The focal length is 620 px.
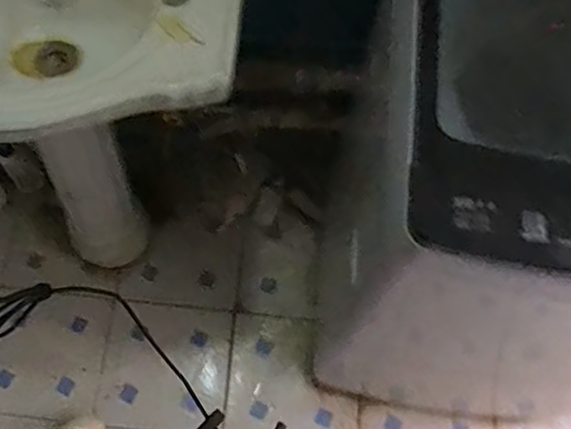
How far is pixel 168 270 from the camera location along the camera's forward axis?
1.496 m

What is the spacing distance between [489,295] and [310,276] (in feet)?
1.484

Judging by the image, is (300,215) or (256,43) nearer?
(256,43)

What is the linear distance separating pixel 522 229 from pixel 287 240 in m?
0.898

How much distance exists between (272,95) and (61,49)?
0.500 meters

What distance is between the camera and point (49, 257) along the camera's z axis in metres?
1.479

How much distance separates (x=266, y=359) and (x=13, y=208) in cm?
74.1

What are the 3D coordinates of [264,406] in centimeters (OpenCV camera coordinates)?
(-5.0, 43.5, 140.8)

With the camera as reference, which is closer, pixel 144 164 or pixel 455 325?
pixel 455 325

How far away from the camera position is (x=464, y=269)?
1.141 m

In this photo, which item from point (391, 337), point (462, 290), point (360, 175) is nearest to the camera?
point (462, 290)

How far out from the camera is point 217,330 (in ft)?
4.876

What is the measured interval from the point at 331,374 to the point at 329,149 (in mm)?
502

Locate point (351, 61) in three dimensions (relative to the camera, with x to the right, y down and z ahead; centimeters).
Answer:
(13.3, -31.6, 131.0)

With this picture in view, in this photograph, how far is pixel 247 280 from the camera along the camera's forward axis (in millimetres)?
1512

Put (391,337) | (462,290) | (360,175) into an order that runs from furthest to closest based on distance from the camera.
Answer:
(360,175) → (391,337) → (462,290)

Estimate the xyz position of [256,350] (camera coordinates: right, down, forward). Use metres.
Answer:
(-0.072, 0.321, 1.467)

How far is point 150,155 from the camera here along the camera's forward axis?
1.410 meters

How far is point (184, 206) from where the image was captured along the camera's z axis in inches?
59.95

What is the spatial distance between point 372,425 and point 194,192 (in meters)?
0.668

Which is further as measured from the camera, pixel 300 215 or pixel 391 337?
pixel 300 215

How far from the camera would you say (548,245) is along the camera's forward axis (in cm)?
67.0

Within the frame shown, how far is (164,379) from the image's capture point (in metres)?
1.398
